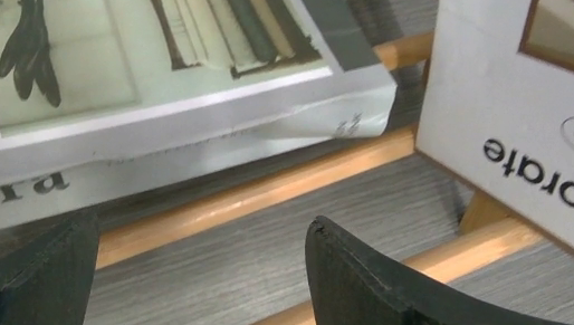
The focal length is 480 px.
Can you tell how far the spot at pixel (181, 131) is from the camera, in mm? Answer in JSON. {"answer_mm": 184}
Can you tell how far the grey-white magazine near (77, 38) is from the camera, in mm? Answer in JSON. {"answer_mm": 188}
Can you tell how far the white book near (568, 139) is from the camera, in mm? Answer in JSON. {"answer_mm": 192}
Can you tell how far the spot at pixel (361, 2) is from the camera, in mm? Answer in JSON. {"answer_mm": 313}
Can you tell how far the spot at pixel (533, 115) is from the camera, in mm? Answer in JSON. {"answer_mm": 201}
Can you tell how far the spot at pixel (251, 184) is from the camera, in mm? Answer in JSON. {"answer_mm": 233}
